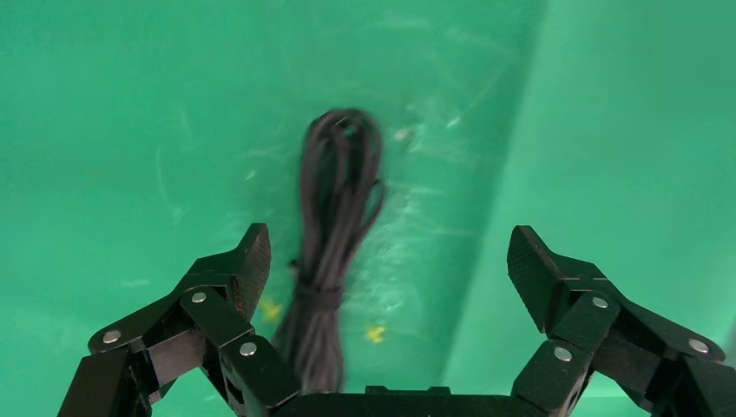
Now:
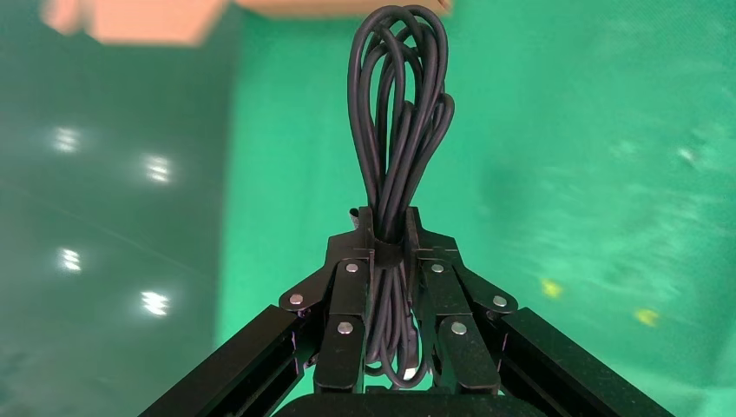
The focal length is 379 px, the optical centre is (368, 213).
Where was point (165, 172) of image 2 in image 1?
out of view
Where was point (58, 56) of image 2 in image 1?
out of view
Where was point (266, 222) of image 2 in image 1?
out of view
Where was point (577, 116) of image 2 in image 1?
[272, 81]
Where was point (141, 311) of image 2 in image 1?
out of view
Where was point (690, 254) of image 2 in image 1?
[409, 258]
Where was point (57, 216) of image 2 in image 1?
out of view
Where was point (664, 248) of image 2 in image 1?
[384, 252]
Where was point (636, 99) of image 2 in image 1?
[338, 61]
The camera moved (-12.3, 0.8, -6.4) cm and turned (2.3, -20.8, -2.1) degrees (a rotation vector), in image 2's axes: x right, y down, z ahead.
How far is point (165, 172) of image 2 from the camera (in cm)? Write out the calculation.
Match in image 1: out of view, so can't triangulate
Depth by eye ≈ 45.2 cm
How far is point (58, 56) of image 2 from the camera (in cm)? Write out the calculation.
Match in image 1: out of view, so can't triangulate
Depth by eye ≈ 49.3 cm
